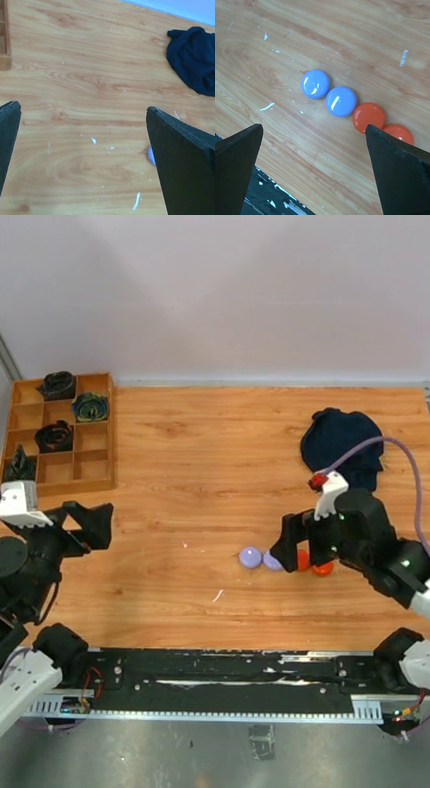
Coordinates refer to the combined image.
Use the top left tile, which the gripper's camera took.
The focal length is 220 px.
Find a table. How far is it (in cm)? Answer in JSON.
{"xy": [83, 106], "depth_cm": 47.6}
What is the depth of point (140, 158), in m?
0.46
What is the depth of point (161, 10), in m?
0.80
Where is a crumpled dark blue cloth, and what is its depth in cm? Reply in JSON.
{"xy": [198, 59], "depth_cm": 61.8}
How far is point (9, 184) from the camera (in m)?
0.35
